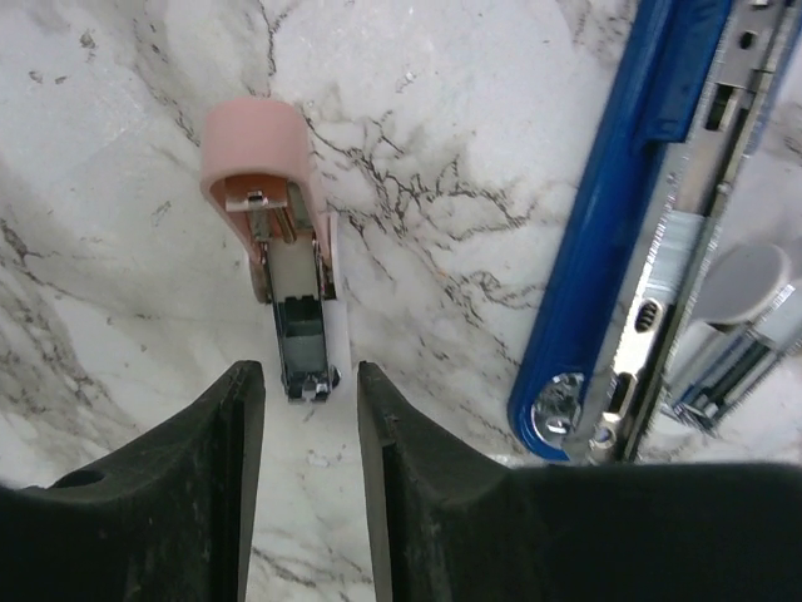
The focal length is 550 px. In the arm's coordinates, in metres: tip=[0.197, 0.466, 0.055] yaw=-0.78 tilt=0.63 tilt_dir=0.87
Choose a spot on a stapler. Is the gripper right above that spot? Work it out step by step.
Stapler: at (290, 279)
Going straight down, the gripper lands at: (314, 349)
Error right in the image ≈ -0.007 m
Error up in the image ≈ 0.023 m
Image right, in the arm's axes = (cos(yaw), sin(yaw)) = (cos(-0.78), sin(-0.78)) = (0.711, -0.703)
Image up, in the arm's axes = (-sin(yaw), cos(yaw)) = (0.703, 0.711)
Move = error right * image right + error up * image up = -0.007 * (0.711, -0.703) + 0.023 * (0.703, 0.711) = (0.011, 0.021) m
Target = tip + move = (0.197, 0.466) + (0.011, 0.021) = (0.208, 0.487) m
Distance to move = sqrt(0.011^2 + 0.021^2) = 0.024 m
Lined up (within 0.02 m)? 0.024 >= 0.02, so no
